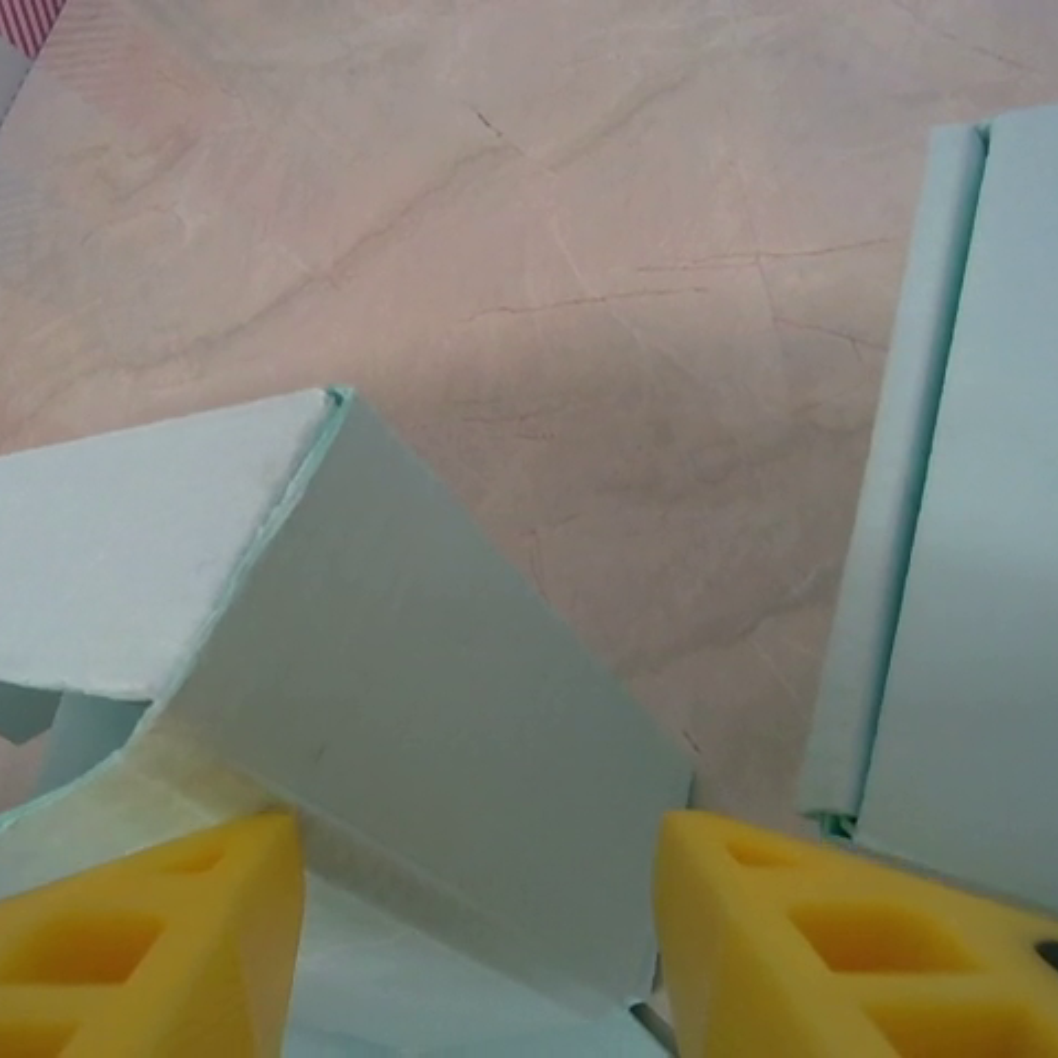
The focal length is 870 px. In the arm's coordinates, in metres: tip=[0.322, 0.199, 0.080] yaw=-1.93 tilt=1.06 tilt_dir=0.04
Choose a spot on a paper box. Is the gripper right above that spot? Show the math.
Paper box: pixel (426, 706)
Spot straight below the gripper: (716, 901)
Error right in the picture ≈ -0.005 m
Error up in the picture ≈ 0.017 m
Picture right, in the arm's axes = (cos(yaw), sin(yaw)) = (cos(-1.93), sin(-1.93)) = (-0.352, -0.936)
Picture up, in the arm's axes = (-sin(yaw), cos(yaw)) = (0.936, -0.352)
Move = error right × picture right + error up × picture up = -0.005 × (-0.352, -0.936) + 0.017 × (0.936, -0.352) = (0.018, -0.001) m
New position = tip + move = (0.322, 0.199) + (0.018, -0.001) = (0.340, 0.198) m
Distance to move = √(0.018² + (-0.001)²) = 0.018 m
Lined up (within 0.02 m)? 0.018 < 0.02, so yes
